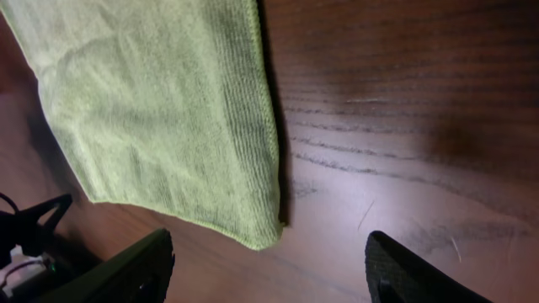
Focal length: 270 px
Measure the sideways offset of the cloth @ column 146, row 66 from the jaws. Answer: Left: 8.2 centimeters
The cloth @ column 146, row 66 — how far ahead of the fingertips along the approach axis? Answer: 11.9 centimeters
